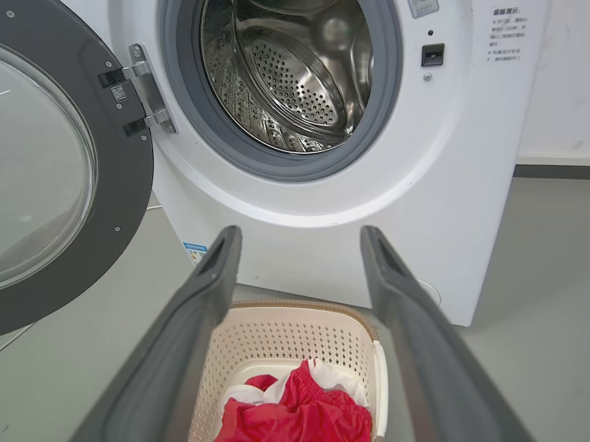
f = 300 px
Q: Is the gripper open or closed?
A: It's open
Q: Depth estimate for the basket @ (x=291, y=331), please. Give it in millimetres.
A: Approximately 542 mm.
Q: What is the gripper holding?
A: Nothing
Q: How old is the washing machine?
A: I can't tell the washing machine's age from this photo.
